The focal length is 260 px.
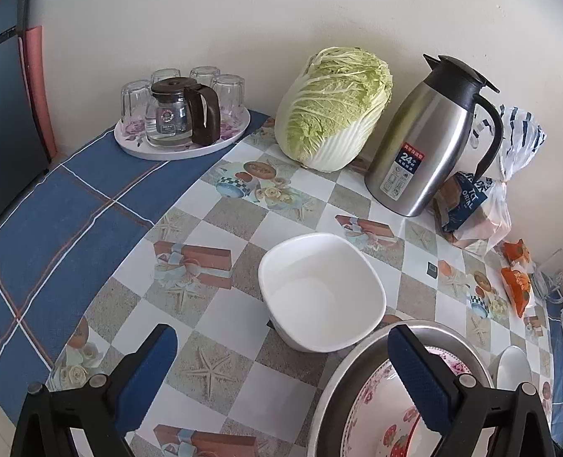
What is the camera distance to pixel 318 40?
1.272ft

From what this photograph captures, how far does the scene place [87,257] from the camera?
0.809ft

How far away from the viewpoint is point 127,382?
0.060 m

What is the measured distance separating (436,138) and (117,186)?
47.7 centimetres

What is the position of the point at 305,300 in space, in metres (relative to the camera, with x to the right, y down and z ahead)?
(0.025, 0.077, 0.266)

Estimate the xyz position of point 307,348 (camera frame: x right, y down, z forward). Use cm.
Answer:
(1.9, 8.9, 17.6)

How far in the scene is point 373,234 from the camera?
35.9 centimetres

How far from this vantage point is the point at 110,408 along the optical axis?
0.160 feet

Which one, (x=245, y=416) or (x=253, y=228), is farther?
(x=253, y=228)

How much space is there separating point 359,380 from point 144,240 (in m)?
0.275

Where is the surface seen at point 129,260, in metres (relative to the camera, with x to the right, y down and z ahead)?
(-0.176, 0.033, 0.257)

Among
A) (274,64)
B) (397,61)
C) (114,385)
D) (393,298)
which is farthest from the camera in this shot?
(274,64)

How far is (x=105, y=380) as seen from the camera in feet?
0.191

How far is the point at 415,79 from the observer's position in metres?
0.369

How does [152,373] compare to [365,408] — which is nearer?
[152,373]

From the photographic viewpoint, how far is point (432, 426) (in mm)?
54

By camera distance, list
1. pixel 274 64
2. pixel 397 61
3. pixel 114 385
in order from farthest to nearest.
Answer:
pixel 274 64, pixel 397 61, pixel 114 385

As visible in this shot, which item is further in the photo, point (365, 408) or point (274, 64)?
point (274, 64)

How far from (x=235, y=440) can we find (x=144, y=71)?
0.807 m

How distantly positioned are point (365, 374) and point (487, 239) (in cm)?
35.0

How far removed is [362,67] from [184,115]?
27.9 cm

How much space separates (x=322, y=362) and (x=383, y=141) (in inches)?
13.64

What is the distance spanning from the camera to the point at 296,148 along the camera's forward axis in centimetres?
38.2
